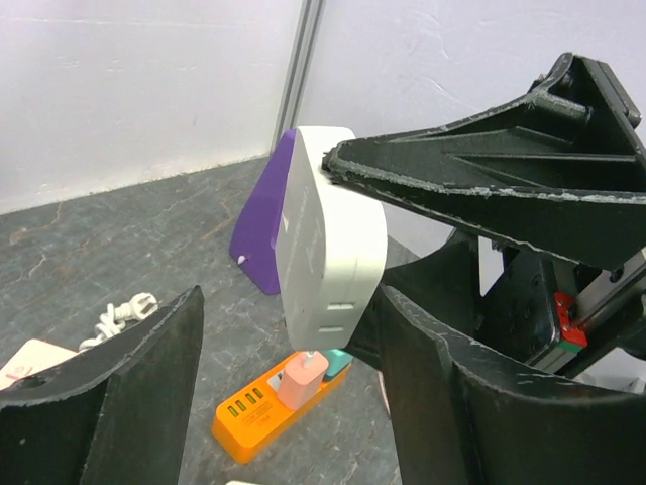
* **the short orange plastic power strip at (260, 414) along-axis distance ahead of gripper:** 54 millimeters.
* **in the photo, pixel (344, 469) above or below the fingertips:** Below.
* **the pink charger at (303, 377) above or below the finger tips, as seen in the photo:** Below.
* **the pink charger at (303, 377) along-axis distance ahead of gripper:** 77 millimeters.
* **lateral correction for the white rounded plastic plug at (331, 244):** Right.
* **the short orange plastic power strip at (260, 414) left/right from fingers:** Left by 31 millimeters.
